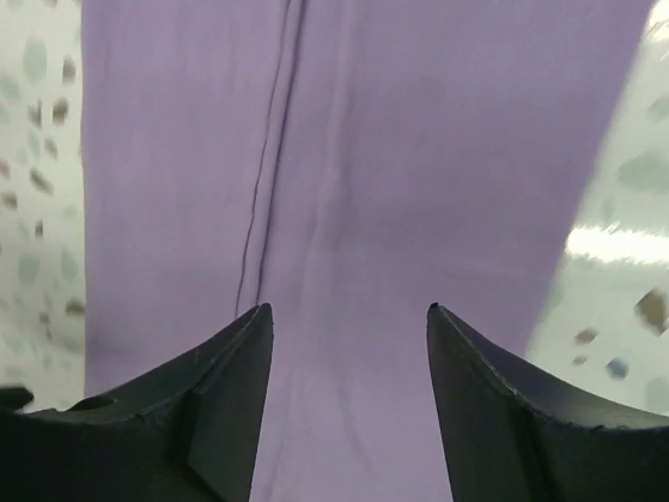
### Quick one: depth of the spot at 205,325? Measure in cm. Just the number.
27.2

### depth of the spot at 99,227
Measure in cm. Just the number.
27.5

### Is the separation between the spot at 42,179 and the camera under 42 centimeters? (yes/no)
Yes

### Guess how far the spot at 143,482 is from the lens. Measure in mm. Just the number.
60

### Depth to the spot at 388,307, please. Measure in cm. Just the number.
22.9

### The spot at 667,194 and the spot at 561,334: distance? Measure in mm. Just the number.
71

